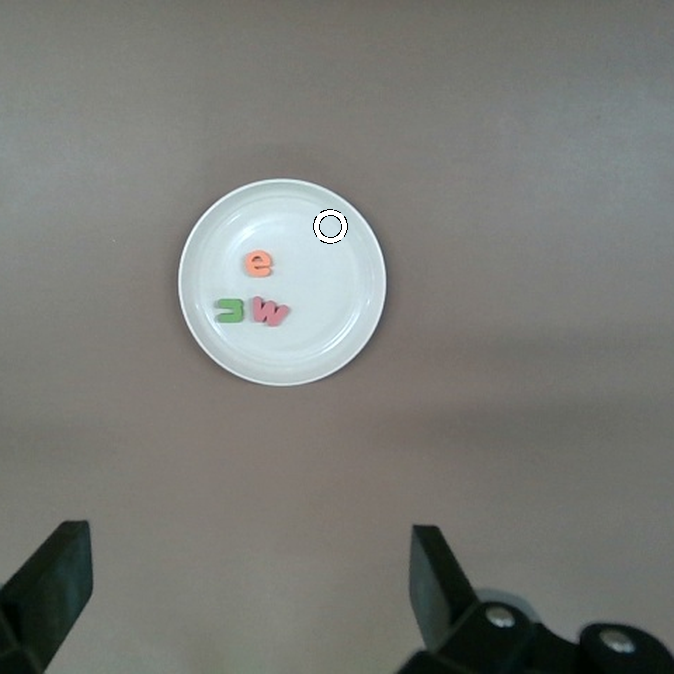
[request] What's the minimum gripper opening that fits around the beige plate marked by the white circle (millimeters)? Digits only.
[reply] 201
